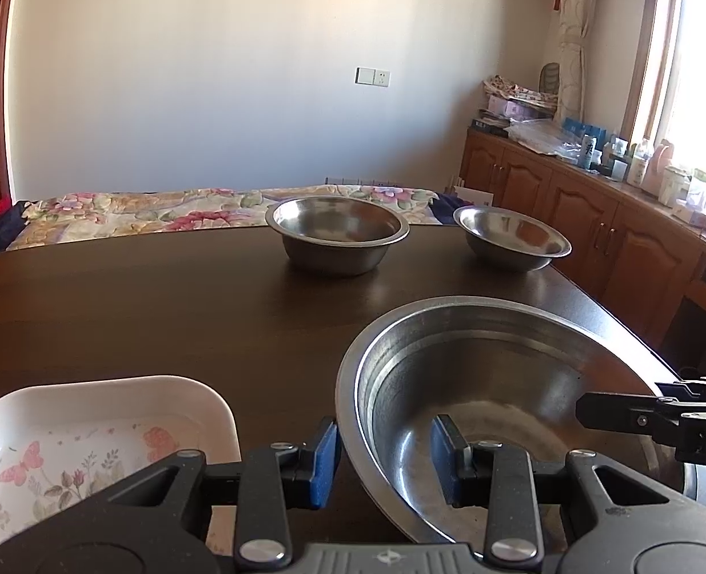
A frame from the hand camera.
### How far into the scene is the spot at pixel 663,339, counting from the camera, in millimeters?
1099 millimeters

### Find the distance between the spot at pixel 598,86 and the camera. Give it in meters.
1.70 meters

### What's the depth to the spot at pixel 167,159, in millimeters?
1922 millimeters

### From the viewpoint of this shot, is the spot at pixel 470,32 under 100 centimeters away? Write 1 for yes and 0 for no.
0

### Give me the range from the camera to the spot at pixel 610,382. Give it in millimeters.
195 millimeters

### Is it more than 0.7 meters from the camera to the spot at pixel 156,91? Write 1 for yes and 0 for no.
1

